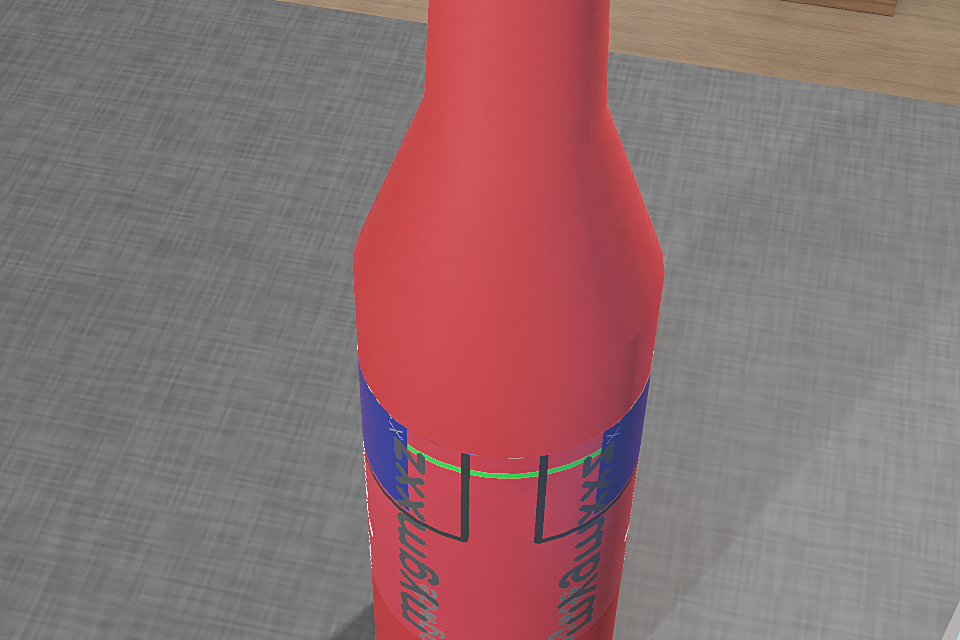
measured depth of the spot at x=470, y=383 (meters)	0.295
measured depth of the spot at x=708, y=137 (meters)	0.546
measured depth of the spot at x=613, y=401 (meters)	0.310
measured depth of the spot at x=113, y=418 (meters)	0.461
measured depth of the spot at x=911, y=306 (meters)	0.495
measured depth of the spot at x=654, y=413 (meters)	0.466
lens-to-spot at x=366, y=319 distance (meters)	0.306
